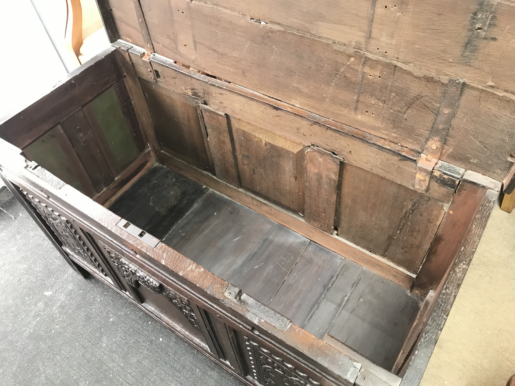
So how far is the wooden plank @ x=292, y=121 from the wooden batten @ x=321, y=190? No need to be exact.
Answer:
0.3 m
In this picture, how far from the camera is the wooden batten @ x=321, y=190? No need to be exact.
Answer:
1.9 m
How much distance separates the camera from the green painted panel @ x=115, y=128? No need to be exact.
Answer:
2.1 m
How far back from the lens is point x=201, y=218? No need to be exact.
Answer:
2.2 m
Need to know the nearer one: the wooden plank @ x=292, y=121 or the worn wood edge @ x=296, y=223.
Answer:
the wooden plank
